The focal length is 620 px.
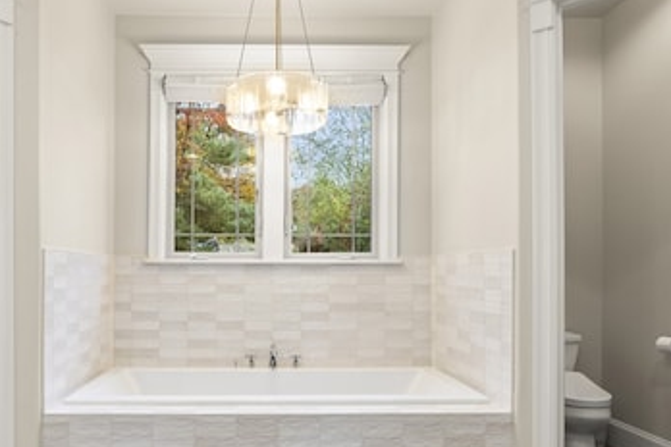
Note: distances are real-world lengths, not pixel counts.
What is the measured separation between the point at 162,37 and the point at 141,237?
1275mm

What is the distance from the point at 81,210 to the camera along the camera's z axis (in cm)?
311

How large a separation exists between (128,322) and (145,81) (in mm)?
1528

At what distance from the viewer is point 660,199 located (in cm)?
377

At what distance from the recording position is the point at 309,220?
402cm

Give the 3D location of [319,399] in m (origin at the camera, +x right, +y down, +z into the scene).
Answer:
(-0.08, 0.81, 2.77)

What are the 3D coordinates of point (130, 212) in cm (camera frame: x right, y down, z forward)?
(-131, -7, 381)

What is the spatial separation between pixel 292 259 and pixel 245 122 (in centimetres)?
108

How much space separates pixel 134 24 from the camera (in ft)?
12.7

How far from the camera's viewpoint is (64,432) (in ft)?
8.28

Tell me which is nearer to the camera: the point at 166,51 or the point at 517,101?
the point at 517,101

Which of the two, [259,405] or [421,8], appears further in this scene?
[421,8]

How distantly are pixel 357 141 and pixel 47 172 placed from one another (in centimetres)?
205

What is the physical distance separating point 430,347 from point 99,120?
7.97 ft

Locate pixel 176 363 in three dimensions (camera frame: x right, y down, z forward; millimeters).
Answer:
(-1003, 878, 3735)

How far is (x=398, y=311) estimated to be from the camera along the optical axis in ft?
12.9

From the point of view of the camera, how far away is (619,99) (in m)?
4.14

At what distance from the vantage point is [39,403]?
251 centimetres

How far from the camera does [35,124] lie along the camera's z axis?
2.56 meters

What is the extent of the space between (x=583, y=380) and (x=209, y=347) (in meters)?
2.20
